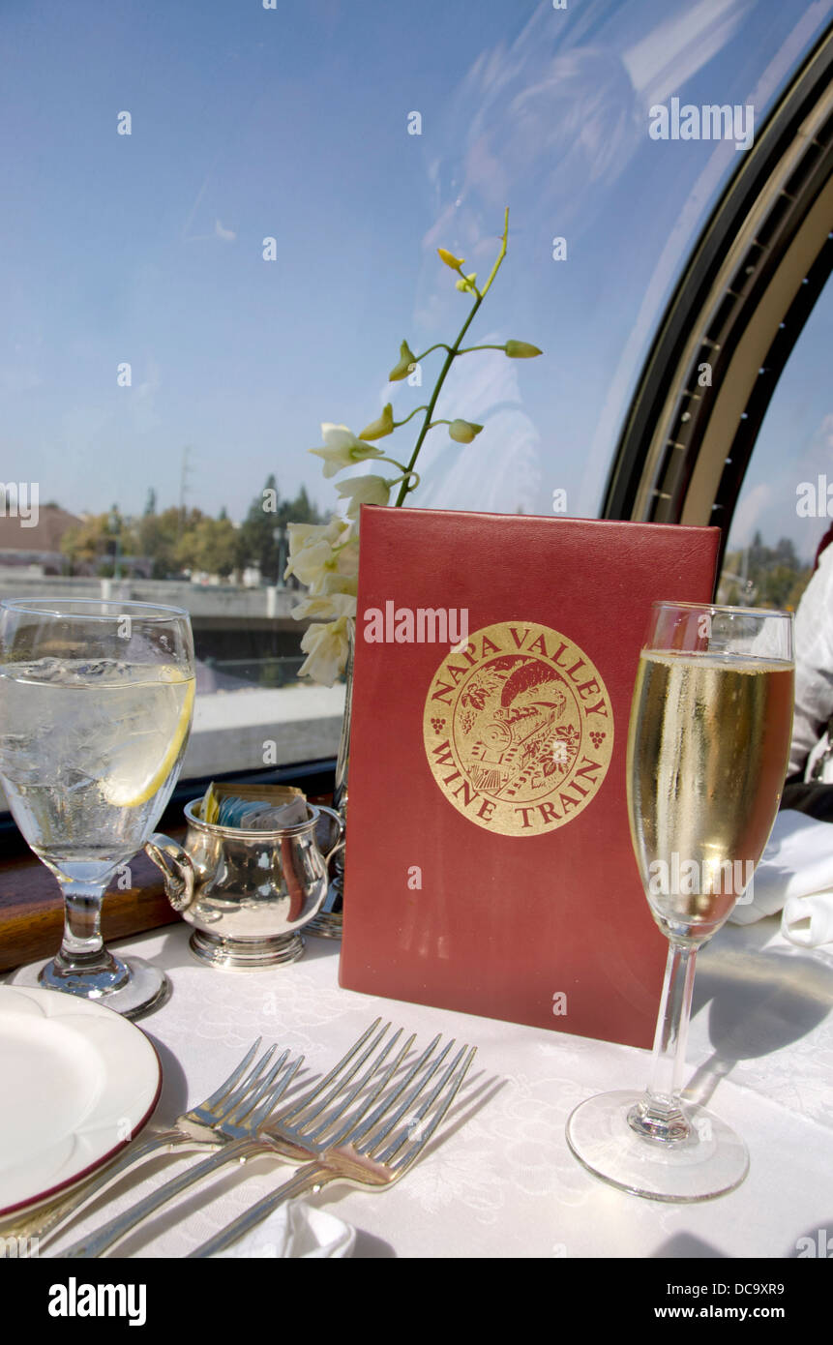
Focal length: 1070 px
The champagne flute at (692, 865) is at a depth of 0.36 meters.
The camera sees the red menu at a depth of 0.43 meters.
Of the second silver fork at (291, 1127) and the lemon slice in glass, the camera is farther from the lemon slice in glass.
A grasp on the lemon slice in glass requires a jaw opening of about 0.03 meters.
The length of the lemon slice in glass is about 0.06 meters.
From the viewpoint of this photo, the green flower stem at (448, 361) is 0.53 meters away.
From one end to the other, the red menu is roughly 0.20 meters.
